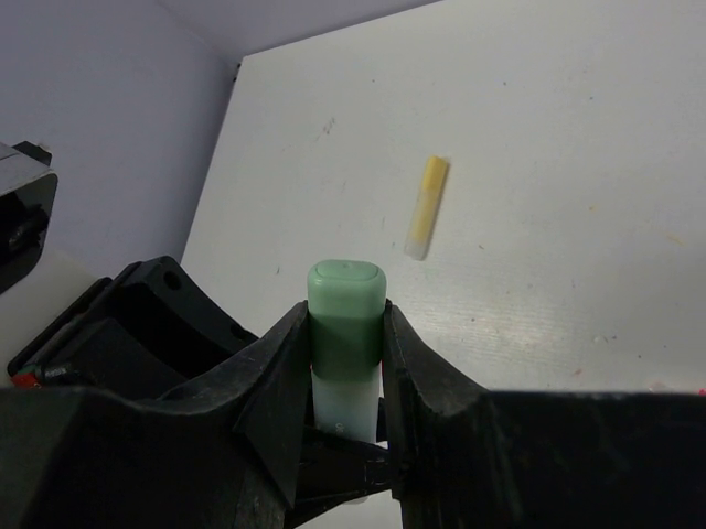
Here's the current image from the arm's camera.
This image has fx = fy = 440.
Question: Can you measure the surface at (56, 161) to the surface at (169, 35)? Use mm. Reply in plain English.
Answer: The distance from the surface at (56, 161) to the surface at (169, 35) is 290 millimetres.

Question: Is the distance from the camera to the surface at (67, 368) smaller than the distance from the camera to the surface at (296, 155)? Write 1 for yes and 0 for no.
Answer: 1

Question: What distance is the surface at (56, 161) from the camera at? Use mm. Reply in plain English.
Answer: The z-distance from the camera to the surface at (56, 161) is 598 millimetres.

Question: What's the distance from my viewpoint to the surface at (512, 129)? Use mm. Reply in plain English.
Answer: From where the picture was taken, the surface at (512, 129) is about 466 millimetres away.

Question: Length of the straight line joining the surface at (296, 155) and the surface at (542, 342)? Use mm. Reply in plain English.
Answer: A string stretched from the surface at (296, 155) to the surface at (542, 342) would measure 423 millimetres.

Question: Tell me if the surface at (542, 342) is farther away than the surface at (169, 35). Write 1 for yes and 0 for no.
Answer: 0

Question: Distance of the surface at (162, 177) from the lens? Use mm. Reply in plain English.
Answer: From the lens, the surface at (162, 177) is about 728 millimetres away.

Question: Please compute the straight-line distance between the surface at (162, 177) and the surface at (67, 368). Use mm. Reply in plain English.
Answer: Going straight from the surface at (162, 177) to the surface at (67, 368) covers 683 millimetres.

